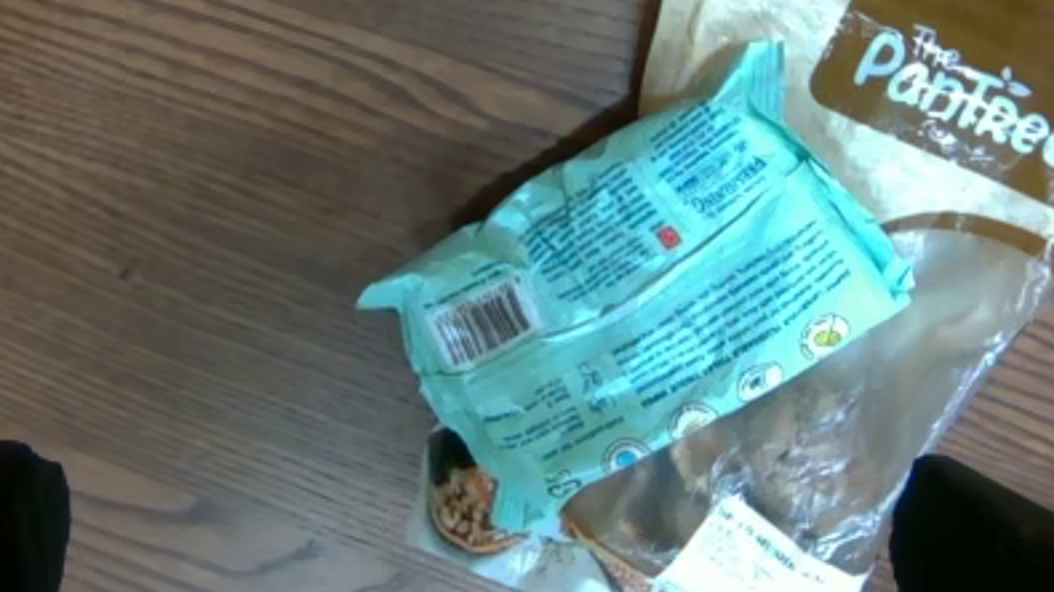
Q: the teal packet, width
A: 73 millimetres.
Q: I'd like the real length of the teal packet, please.
A: 116 millimetres.
